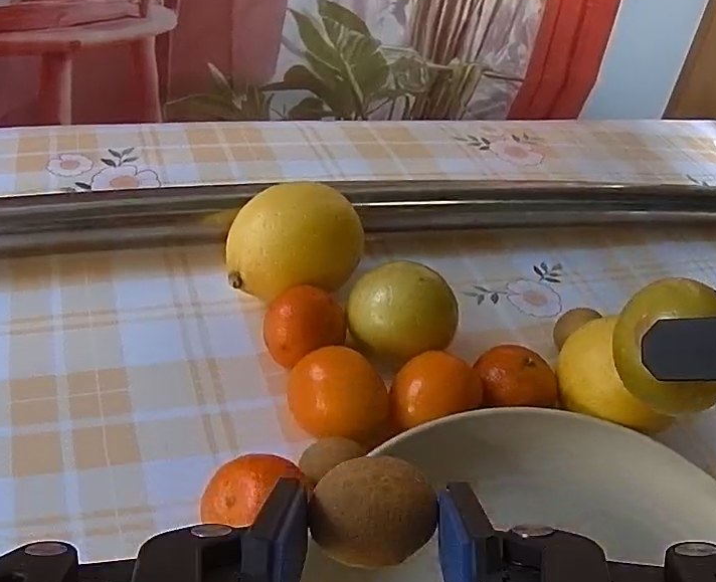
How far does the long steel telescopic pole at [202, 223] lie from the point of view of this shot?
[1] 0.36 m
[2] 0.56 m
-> [1] 0.36 m
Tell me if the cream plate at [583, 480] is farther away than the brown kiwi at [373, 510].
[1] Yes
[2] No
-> [1] Yes
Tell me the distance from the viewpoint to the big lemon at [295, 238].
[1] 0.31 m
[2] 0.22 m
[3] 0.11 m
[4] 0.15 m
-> [1] 0.31 m
